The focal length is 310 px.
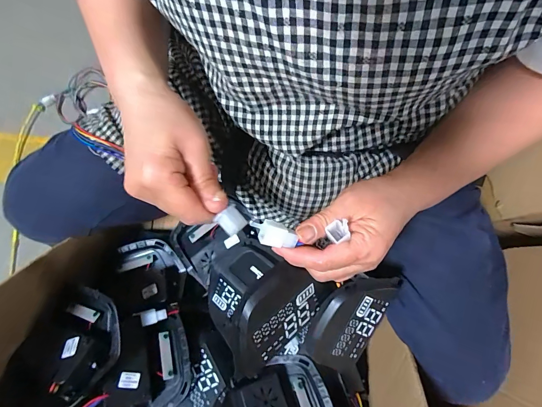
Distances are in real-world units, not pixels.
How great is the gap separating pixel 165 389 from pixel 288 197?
277 mm

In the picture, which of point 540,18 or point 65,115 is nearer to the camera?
point 540,18

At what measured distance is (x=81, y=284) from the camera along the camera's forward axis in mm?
394

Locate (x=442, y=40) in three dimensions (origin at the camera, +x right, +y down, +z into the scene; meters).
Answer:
(0.100, -0.095, 0.184)

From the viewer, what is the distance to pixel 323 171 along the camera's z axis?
0.333 meters

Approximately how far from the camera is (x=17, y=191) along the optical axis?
376 mm

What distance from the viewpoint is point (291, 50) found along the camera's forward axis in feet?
0.689

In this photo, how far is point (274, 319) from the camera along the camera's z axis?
0.946 ft

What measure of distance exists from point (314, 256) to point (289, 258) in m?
0.023

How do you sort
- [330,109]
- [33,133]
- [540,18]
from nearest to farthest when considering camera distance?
[540,18] → [330,109] → [33,133]

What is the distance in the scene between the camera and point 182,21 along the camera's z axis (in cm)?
23.6

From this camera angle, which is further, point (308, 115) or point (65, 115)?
point (65, 115)

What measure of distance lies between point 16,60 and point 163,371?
5.264ft

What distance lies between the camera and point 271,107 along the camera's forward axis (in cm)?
28.6

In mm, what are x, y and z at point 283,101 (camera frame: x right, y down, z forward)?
(11, -90, 279)

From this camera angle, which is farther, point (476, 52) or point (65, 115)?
point (65, 115)

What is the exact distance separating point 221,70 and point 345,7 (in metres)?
0.109

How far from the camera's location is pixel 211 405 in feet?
1.206

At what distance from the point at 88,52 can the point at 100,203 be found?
68.27 inches

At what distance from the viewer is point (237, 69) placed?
0.810 ft

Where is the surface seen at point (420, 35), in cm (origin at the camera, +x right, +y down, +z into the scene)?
(8.7, -9.7, 18.4)

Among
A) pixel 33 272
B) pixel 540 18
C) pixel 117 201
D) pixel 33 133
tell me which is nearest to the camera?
pixel 540 18

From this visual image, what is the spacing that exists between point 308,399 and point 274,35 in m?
0.379
